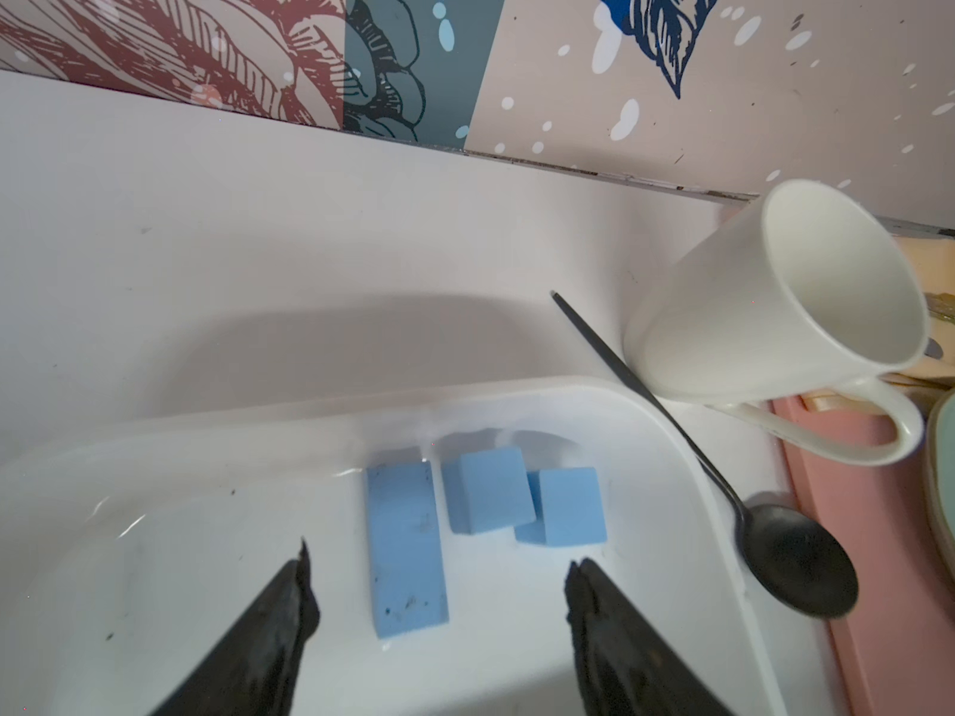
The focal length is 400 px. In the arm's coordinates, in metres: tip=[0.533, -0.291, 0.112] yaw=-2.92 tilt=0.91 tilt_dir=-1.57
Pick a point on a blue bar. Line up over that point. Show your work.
Blue bar: pixel (406, 552)
Going straight down, the gripper lands at: (386, 560)
Gap right in the image ~ 0.008 m
Gap up in the image ~ 0.002 m
Image right, in the arm's axes = (cos(yaw), sin(yaw)) = (cos(-2.92), sin(-2.92)) = (-0.976, -0.220)
Image up, in the arm's axes = (-sin(yaw), cos(yaw)) = (0.220, -0.976)
Move = gap right * image right + gap up * image up = 0.008 * (-0.976, -0.220) + 0.002 * (0.220, -0.976) = (-0.007, -0.004) m
Target = tip + move = (0.533, -0.291) + (-0.007, -0.004) = (0.526, -0.295) m
Length of the move = sqrt((-0.007)**2 + (-0.004)**2) = 0.008 m
Lined up before the move (within 0.02 m)? 0.008 < 0.02, so yes
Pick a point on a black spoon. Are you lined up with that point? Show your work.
Black spoon: pixel (802, 564)
Going straight down, the gripper lands at: (386, 560)
Gap right in the image ~ 0.217 m
Gap up in the image ~ -0.006 m
Image right, in the arm's axes = (cos(yaw), sin(yaw)) = (cos(-2.92), sin(-2.92)) = (-0.976, -0.220)
Image up, in the arm's axes = (-sin(yaw), cos(yaw)) = (0.220, -0.976)
Move = gap right * image right + gap up * image up = 0.217 * (-0.976, -0.220) + (-0.006) * (0.220, -0.976) = (-0.213, -0.042) m
Target = tip + move = (0.533, -0.291) + (-0.213, -0.042) = (0.320, -0.333) m
Length of the move = sqrt((-0.213)**2 + (-0.042)**2) = 0.217 m
Lined up (within 0.02 m)? 0.217 >= 0.02, so no
